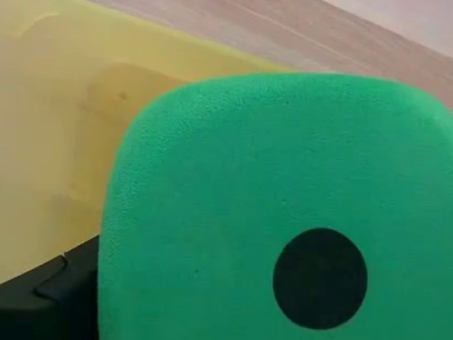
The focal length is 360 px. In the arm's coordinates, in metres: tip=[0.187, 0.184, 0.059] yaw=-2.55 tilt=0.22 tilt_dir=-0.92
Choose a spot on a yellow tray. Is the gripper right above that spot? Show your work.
Yellow tray: at (66, 62)
Spot straight below the gripper: (298, 227)
Gap right in the picture ≈ -0.105 m
Gap up in the picture ≈ 0.057 m
Picture right, in the arm's axes = (cos(yaw), sin(yaw)) = (cos(-2.55), sin(-2.55)) = (-0.830, -0.558)
Picture up, in the arm's axes = (-sin(yaw), cos(yaw)) = (0.558, -0.830)
Move = gap right * picture right + gap up * picture up = -0.105 * (-0.830, -0.558) + 0.057 * (0.558, -0.830) = (0.119, 0.011) m
Goal = tip + move = (0.187, 0.184) + (0.119, 0.011) = (0.306, 0.195) m
Length of the move = sqrt(0.119^2 + 0.011^2) = 0.120 m
Lined up (within 0.02 m)? 0.120 >= 0.02, so no
